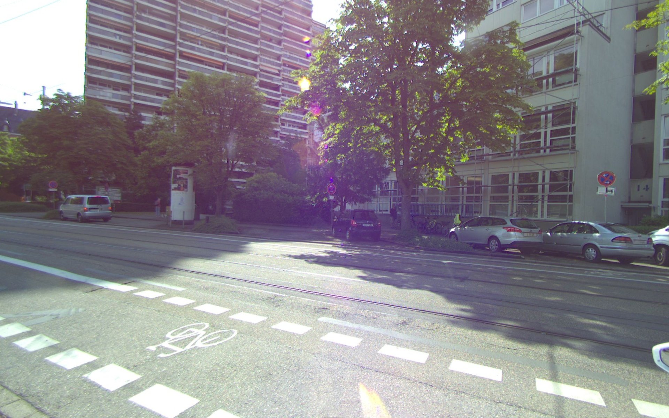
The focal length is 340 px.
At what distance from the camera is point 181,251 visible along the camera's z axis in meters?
9.54

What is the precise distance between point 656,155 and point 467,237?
16.5 meters

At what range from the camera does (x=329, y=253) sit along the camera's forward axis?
10244 millimetres

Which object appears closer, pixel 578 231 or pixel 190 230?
pixel 578 231

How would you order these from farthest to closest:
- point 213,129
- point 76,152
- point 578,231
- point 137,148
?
point 137,148, point 76,152, point 213,129, point 578,231

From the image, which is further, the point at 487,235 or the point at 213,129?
the point at 213,129

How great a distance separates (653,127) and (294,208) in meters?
24.0

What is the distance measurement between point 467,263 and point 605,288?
2.96m

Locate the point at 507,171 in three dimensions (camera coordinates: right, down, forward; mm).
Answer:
(11085, -2521, 22248)

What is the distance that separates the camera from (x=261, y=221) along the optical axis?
26730 millimetres

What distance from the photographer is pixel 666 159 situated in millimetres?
21266

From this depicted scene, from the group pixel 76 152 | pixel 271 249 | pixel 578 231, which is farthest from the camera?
pixel 76 152

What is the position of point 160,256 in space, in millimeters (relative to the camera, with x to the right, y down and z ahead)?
(-4344, 1071, 8443)

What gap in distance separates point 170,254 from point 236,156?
13.1 meters

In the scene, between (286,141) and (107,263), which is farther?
(286,141)

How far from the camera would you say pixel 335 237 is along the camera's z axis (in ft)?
53.8

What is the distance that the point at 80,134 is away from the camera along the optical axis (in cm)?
3014

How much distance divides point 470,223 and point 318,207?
12.0 metres

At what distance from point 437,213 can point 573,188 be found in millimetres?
9127

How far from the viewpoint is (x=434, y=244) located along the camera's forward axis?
13323mm

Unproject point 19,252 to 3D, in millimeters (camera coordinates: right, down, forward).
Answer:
(-7939, 969, 8574)

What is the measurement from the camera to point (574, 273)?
7.97 metres

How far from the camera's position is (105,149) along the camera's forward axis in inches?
1209
